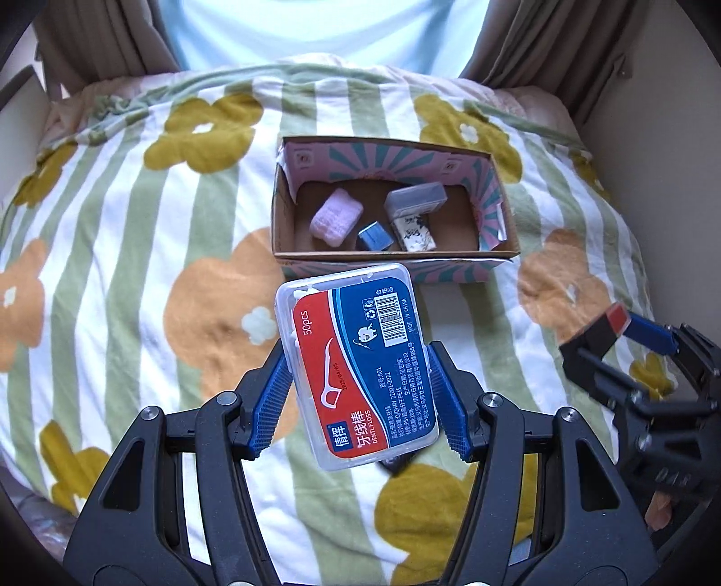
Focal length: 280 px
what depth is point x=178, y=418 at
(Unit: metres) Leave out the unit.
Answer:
0.064
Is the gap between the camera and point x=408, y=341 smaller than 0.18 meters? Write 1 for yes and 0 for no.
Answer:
1
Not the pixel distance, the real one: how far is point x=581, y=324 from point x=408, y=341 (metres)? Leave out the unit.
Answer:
0.511
